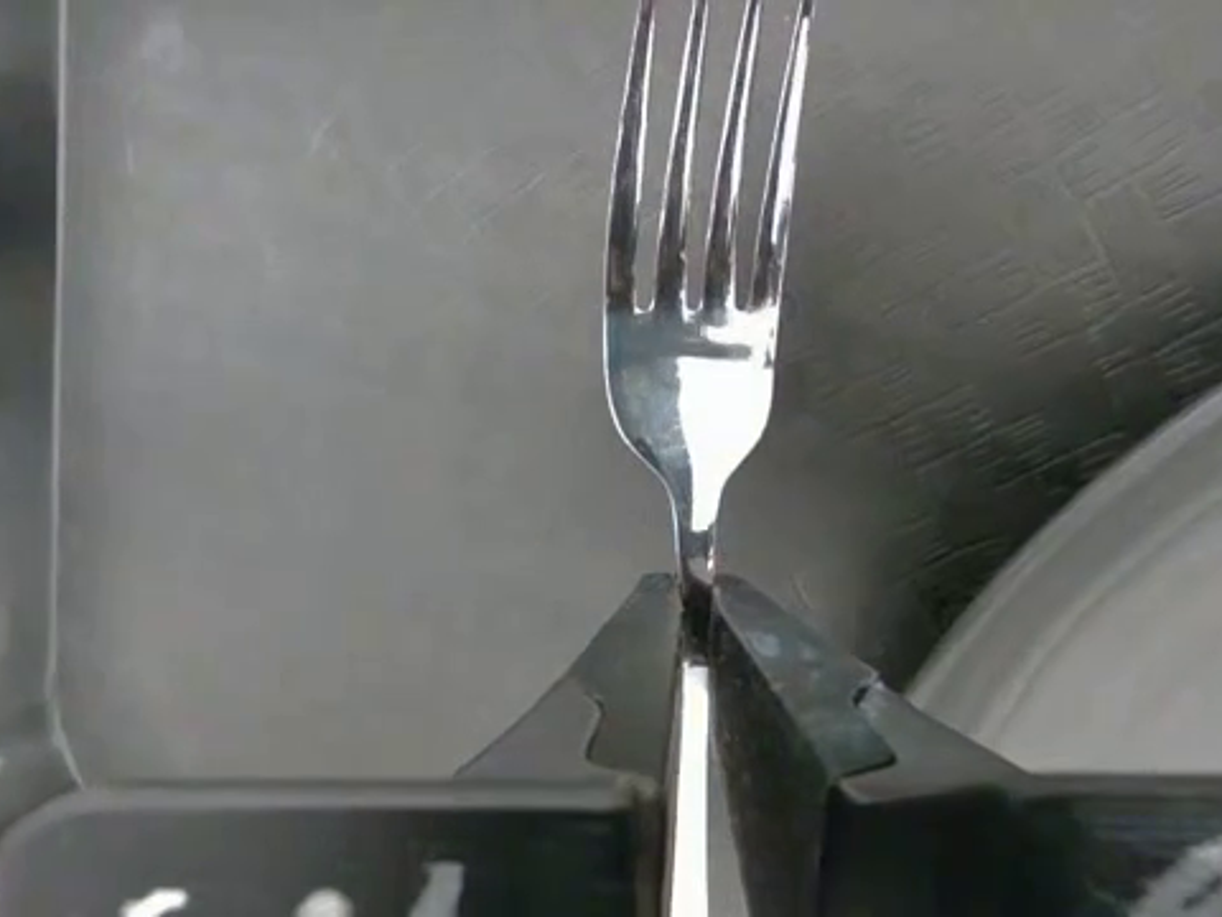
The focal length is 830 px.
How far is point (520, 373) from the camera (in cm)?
14.8
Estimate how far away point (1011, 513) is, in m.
0.131
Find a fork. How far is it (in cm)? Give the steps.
Pixel: (686, 342)
Edges: (606, 308), (778, 326)
Span in the image = √((778 - 606)² + (326 - 308)²) = 173 px
Actual span ≈ 2.3 cm
Distance from the camera = focal length · actual span / span in the image = 830 · 2.3 / 173 = 11.0 cm
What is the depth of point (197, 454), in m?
0.172
